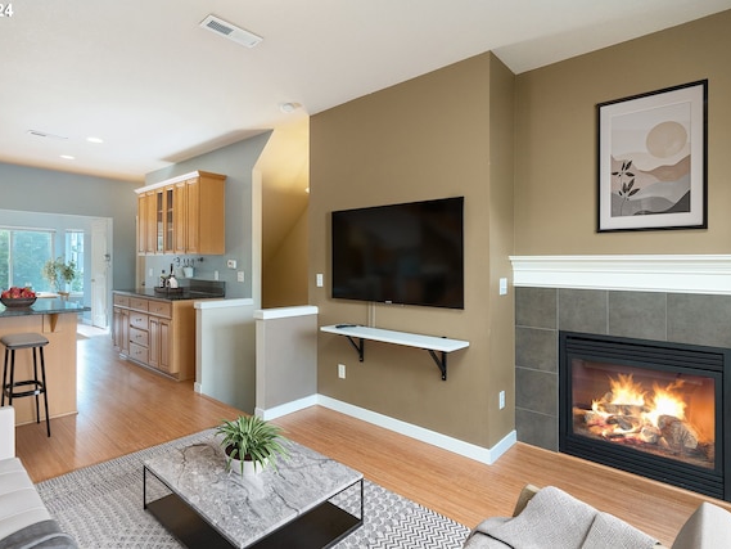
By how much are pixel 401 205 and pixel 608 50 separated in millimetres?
1667

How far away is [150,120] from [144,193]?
211cm

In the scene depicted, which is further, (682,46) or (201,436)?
(201,436)

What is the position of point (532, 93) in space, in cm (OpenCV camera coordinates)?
(121, -131, 309)

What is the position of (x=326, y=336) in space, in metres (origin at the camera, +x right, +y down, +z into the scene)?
(-0.35, 0.57, 3.94)

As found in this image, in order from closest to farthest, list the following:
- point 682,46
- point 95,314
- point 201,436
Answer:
point 682,46, point 201,436, point 95,314

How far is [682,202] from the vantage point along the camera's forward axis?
2.51 metres

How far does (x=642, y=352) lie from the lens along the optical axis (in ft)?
8.77

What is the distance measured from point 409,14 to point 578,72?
128cm

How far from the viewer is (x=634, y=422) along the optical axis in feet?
9.09

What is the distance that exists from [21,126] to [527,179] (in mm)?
4944

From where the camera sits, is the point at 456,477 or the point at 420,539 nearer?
the point at 420,539

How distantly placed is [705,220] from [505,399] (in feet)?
5.46

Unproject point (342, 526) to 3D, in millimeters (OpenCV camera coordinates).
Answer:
(-111, 1211, 2055)

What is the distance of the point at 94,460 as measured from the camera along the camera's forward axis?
2.86 meters

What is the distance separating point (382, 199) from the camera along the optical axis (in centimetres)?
348

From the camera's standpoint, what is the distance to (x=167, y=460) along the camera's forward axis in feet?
6.71

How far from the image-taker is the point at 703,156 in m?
2.44

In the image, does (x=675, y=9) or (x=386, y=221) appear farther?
(x=386, y=221)

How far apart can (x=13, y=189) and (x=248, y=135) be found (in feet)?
12.8

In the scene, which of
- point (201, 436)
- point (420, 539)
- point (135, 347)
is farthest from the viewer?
point (135, 347)

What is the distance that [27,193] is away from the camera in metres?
6.17

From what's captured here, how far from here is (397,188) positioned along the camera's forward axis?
3.37m
